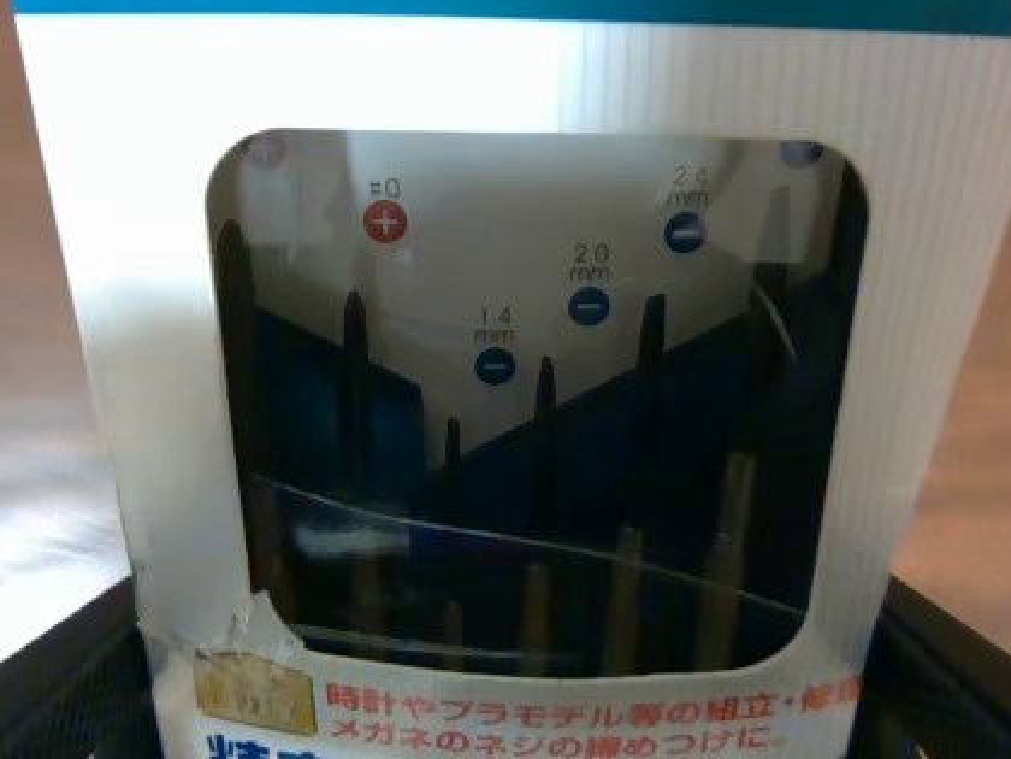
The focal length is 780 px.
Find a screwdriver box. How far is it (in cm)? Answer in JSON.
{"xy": [547, 71], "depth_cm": 5.7}
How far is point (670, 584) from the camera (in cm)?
7.6
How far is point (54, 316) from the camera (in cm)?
19.7
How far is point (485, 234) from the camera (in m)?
0.076
